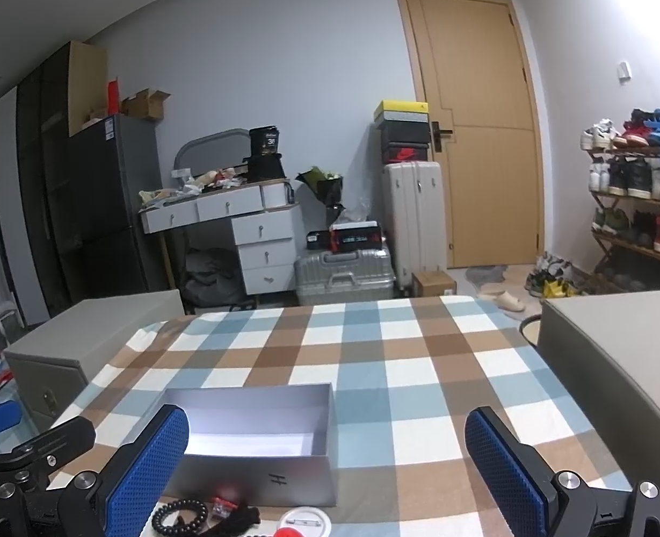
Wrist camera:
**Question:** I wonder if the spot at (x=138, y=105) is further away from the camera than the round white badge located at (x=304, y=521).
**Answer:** Yes.

